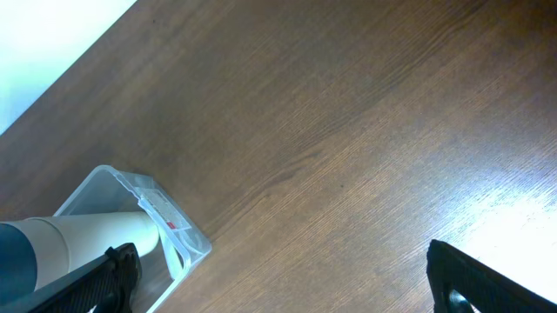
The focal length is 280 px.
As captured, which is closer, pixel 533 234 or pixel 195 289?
pixel 533 234

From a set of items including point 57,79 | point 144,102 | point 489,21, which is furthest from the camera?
point 57,79

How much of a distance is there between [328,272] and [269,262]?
85 millimetres

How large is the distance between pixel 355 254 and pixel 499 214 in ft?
0.624

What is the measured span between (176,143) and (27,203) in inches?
12.12

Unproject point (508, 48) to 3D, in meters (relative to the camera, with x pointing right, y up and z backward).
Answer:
(0.316, 0.146, -0.379)

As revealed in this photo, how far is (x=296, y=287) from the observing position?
0.399 metres

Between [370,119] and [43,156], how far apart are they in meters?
0.568

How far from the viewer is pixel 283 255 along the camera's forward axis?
408 millimetres

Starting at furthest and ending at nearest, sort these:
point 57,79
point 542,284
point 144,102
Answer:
point 57,79, point 144,102, point 542,284

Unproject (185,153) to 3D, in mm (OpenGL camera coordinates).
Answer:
(-145, 3, -454)

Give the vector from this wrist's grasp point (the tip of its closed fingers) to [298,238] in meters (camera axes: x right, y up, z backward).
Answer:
(0.033, -0.085, -0.311)

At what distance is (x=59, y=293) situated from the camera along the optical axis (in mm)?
63

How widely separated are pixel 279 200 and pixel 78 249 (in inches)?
9.78

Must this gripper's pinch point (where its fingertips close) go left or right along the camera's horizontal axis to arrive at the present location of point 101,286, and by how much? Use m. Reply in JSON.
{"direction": "left", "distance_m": 0.047}

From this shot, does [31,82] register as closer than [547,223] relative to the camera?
No

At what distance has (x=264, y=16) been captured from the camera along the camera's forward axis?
1.486ft

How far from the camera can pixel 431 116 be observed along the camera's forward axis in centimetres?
38.9

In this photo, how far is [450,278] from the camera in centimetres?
8.2

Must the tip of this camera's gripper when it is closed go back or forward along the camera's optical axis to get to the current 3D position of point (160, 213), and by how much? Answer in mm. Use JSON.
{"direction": "forward", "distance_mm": 268}

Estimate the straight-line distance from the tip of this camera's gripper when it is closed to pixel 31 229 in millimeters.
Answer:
290

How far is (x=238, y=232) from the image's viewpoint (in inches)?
16.69

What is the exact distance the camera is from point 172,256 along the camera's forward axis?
43.0 cm

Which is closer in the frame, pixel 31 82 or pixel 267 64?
pixel 267 64

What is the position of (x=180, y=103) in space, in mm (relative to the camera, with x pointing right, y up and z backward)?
(-157, 85, -465)

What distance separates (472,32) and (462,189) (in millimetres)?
220

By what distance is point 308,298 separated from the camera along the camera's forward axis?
0.395m
